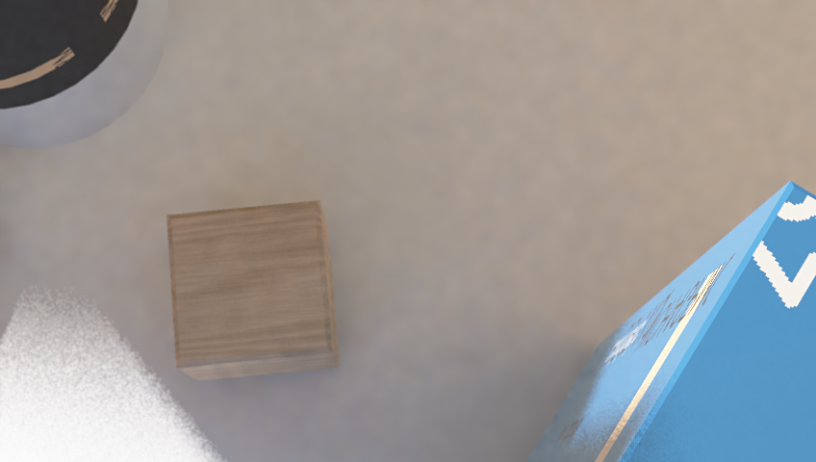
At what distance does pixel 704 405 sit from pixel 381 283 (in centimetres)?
21.0

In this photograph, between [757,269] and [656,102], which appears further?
[656,102]

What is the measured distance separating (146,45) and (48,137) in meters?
0.038

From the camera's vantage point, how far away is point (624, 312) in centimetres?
38.6

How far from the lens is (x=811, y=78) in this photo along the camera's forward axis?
1.309ft

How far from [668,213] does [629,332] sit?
9.8 cm

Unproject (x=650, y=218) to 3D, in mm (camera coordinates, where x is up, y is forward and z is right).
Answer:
(4, 391, 69)

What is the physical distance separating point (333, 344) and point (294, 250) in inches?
1.03

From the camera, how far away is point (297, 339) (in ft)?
1.131

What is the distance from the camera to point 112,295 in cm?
38.7

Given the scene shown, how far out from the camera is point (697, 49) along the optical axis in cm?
40.1

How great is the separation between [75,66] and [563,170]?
139 millimetres

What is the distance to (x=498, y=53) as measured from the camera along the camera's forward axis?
40.1 centimetres

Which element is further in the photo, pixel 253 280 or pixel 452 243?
pixel 452 243

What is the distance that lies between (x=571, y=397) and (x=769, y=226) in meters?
0.177

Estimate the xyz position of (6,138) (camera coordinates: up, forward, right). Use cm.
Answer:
(2.6, 38.5, -11.3)

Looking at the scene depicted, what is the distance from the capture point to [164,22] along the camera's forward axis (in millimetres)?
395

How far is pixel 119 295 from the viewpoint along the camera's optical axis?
1.270 feet

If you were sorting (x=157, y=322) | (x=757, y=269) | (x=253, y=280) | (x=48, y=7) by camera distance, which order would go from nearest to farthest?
(x=757, y=269) < (x=48, y=7) < (x=253, y=280) < (x=157, y=322)

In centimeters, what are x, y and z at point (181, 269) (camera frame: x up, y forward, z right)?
(-1.0, 34.8, -5.8)

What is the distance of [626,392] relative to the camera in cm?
22.9

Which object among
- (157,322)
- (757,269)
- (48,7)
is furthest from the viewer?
(157,322)

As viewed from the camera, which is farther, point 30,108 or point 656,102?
point 656,102
